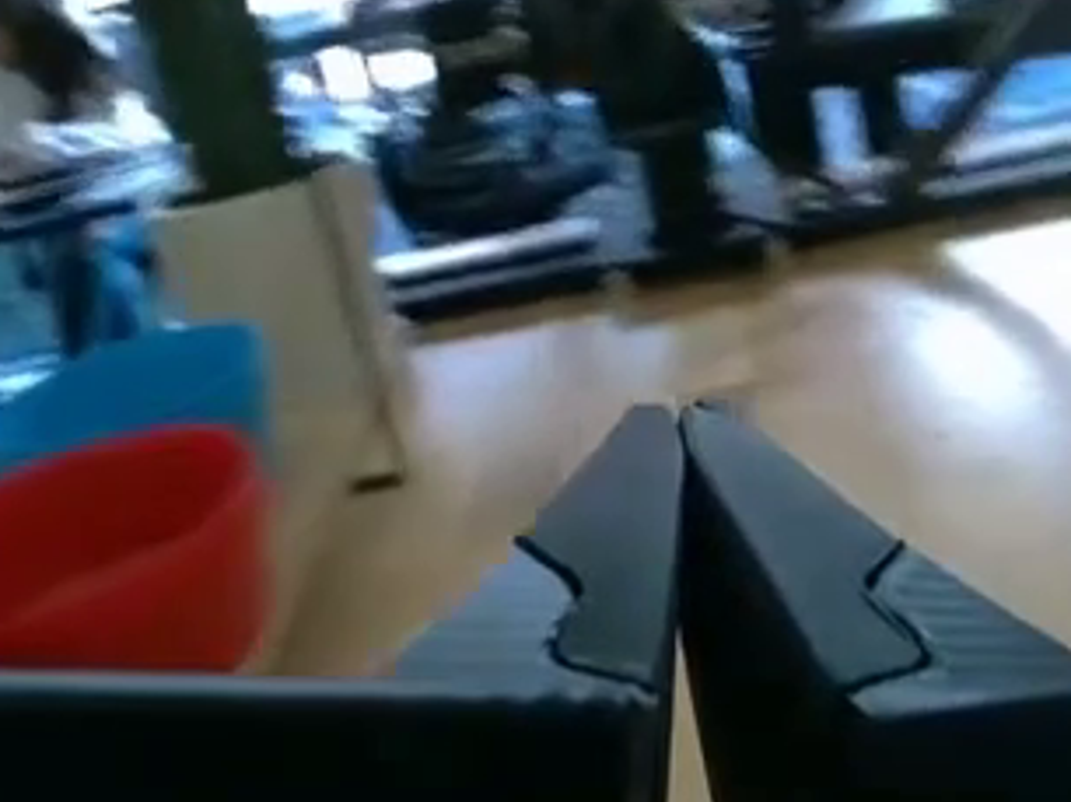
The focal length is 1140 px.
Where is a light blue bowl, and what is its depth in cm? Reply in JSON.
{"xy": [169, 376], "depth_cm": 52.8}
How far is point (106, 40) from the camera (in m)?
3.073
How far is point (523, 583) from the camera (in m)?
0.068
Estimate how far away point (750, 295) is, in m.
0.722
